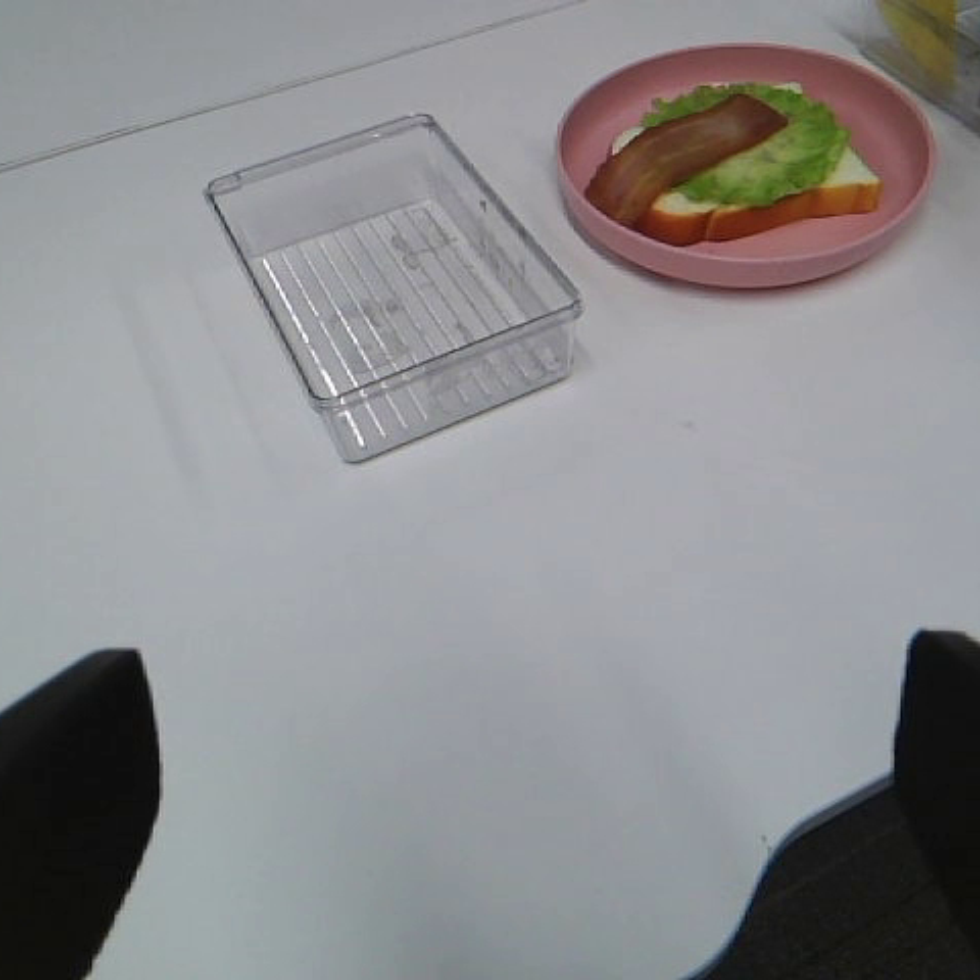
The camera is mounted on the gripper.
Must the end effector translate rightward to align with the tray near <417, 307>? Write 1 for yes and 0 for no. 0
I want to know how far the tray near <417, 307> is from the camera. 54.0 cm.
